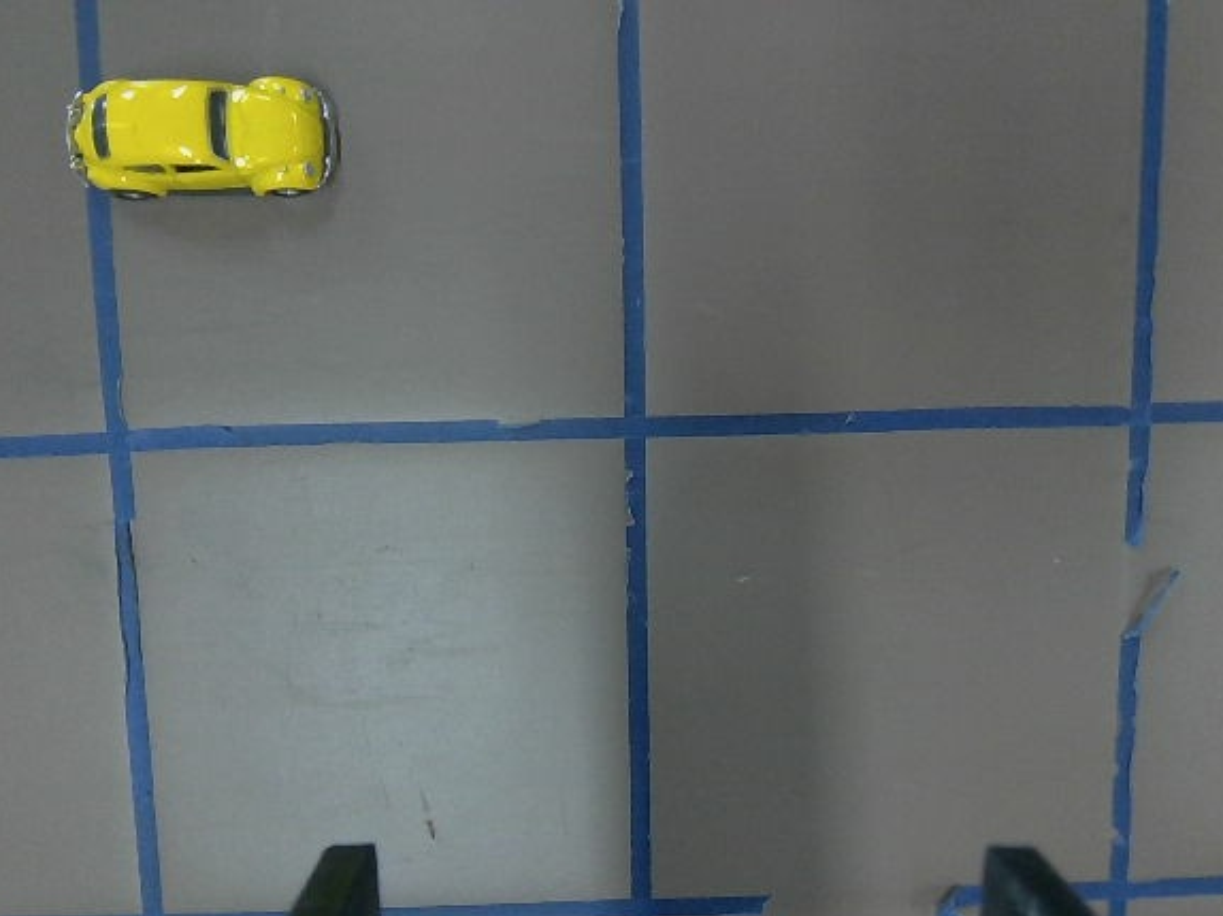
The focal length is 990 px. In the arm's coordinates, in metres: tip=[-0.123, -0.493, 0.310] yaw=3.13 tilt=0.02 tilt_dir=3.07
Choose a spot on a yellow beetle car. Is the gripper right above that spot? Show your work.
Yellow beetle car: pixel (148, 139)
Spot straight below the gripper: (609, 563)
Offset right in the image ≈ -0.194 m
Offset up in the image ≈ 0.190 m
Image right, in the arm's axes = (cos(yaw), sin(yaw)) = (cos(3.13), sin(3.13)) = (-1.000, 0.012)
Image up, in the arm's axes = (-sin(yaw), cos(yaw)) = (-0.012, -1.000)
Move = offset right × image right + offset up × image up = -0.194 × (-1.000, 0.012) + 0.190 × (-0.012, -1.000) = (0.192, -0.192) m
New position = tip + move = (-0.123, -0.493) + (0.192, -0.192) = (0.069, -0.685) m
Length of the move = √(0.192² + (-0.192)²) = 0.272 m
Lined up (within 0.02 m)? 0.272 ≥ 0.02, so no
